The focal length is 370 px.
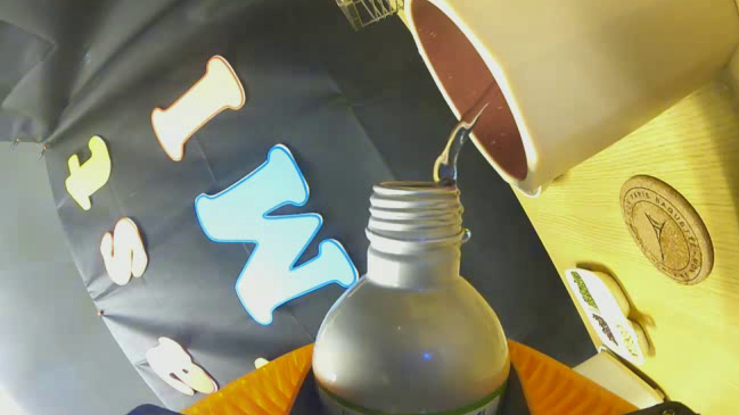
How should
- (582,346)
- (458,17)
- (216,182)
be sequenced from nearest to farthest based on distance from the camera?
1. (458,17)
2. (582,346)
3. (216,182)

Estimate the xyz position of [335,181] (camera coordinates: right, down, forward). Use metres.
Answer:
(-0.067, -0.057, 0.716)

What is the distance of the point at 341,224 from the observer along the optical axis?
71.9 centimetres

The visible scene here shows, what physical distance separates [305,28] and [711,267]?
0.815 meters

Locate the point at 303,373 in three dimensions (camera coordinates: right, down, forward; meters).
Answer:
(-0.024, 0.065, 0.115)

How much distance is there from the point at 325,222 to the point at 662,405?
685 mm

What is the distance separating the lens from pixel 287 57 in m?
0.723

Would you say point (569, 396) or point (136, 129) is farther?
point (136, 129)

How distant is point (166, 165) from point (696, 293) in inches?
38.86

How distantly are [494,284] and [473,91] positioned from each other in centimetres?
60.8

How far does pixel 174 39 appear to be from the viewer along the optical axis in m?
0.792

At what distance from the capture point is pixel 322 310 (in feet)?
2.438

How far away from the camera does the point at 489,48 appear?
0.068 m

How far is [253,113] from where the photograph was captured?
75.1cm

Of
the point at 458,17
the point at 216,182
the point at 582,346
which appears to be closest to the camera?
the point at 458,17

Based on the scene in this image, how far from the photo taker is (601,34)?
0.212 ft

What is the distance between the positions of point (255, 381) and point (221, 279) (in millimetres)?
768

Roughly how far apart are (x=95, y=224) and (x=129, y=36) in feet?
2.100

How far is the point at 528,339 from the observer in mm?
655

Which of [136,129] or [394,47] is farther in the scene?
[136,129]

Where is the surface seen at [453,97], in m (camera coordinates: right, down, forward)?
(0.032, -0.049, 0.135)

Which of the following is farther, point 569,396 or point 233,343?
point 233,343

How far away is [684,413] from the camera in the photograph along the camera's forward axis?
0.054m
